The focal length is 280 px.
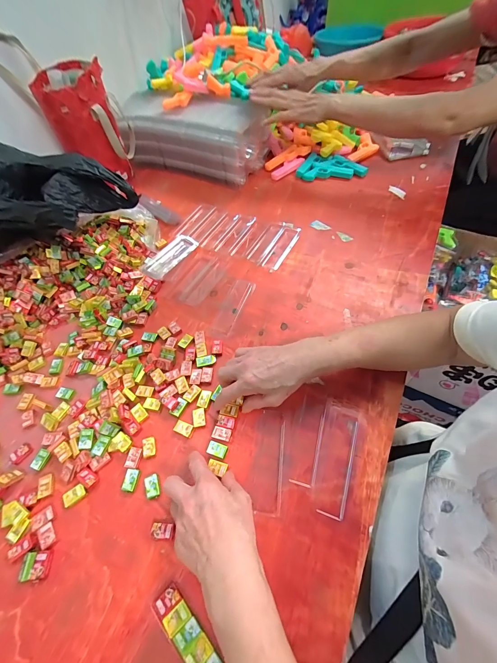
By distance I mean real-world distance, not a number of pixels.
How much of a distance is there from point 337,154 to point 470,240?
0.417 m

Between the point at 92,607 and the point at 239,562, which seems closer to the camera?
the point at 239,562

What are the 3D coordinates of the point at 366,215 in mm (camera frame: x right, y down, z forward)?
(266, -262, 632)

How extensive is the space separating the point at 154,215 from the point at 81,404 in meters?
0.455

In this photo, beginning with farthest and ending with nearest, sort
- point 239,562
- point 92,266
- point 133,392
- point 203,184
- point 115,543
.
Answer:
point 203,184 > point 92,266 > point 133,392 > point 115,543 > point 239,562

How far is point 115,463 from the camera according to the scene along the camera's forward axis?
14.90 inches

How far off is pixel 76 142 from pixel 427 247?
81.6 cm

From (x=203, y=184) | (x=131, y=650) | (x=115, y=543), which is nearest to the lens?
(x=131, y=650)

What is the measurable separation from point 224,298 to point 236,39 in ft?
2.621

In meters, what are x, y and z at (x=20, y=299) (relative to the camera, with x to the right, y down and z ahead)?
(-0.417, -0.059, 0.514)

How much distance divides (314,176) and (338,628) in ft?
2.701

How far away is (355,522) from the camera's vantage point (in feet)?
1.057

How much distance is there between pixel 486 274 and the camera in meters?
0.690

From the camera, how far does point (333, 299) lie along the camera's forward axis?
50.7 centimetres

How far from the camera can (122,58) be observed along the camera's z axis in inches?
33.55

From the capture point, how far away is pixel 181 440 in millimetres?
392

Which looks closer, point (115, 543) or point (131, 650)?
point (131, 650)

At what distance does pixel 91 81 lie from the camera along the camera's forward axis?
1.976 feet

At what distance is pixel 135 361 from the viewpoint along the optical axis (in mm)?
454

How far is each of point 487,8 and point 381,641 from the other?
3.601ft

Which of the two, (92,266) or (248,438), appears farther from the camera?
(92,266)

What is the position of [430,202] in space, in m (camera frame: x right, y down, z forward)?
(0.411, -0.291, 0.632)

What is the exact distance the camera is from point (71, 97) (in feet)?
1.920
